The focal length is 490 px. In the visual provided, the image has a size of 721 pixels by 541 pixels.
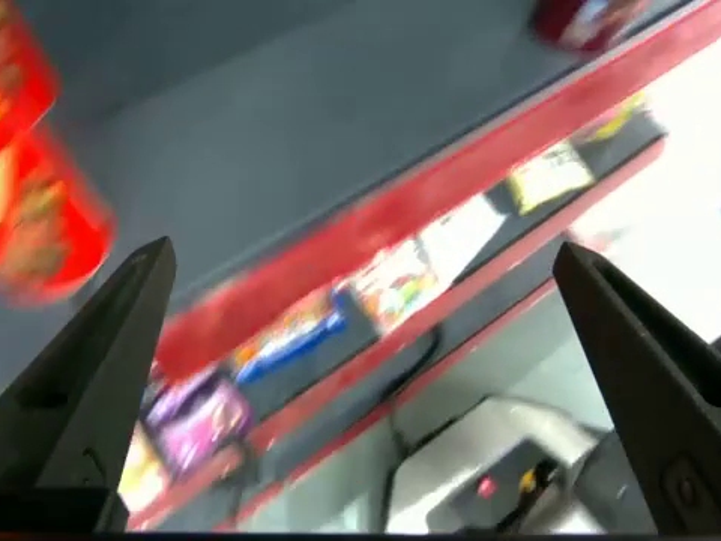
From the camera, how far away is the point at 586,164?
2.880ft

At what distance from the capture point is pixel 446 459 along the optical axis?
3.224 ft

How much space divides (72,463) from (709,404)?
10.2cm

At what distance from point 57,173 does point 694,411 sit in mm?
238

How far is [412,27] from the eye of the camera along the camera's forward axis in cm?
35.9

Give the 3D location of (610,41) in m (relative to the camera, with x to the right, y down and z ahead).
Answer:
(0.170, -0.156, 0.345)

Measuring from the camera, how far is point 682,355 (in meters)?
0.096

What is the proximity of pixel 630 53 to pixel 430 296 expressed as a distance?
1.394ft

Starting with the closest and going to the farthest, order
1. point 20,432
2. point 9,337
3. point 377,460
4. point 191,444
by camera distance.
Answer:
point 20,432 → point 9,337 → point 191,444 → point 377,460

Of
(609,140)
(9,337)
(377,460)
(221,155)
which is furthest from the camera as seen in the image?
(377,460)

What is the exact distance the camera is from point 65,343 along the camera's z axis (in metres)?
0.082

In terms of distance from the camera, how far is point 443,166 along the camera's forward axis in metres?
0.307

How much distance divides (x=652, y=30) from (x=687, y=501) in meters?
0.372

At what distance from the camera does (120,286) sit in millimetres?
98

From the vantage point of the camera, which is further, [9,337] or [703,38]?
[703,38]

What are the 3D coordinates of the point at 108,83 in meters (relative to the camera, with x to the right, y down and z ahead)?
(-0.169, -0.126, 0.320)

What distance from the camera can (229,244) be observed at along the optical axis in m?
0.272

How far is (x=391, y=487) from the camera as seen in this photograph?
38.94 inches

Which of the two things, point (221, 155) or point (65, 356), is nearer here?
point (65, 356)

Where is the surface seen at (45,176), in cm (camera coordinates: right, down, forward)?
(-13.5, -4.0, 20.2)

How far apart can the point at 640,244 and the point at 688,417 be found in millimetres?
1510

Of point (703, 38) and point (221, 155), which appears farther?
point (703, 38)

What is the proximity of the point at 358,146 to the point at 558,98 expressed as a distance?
141 mm
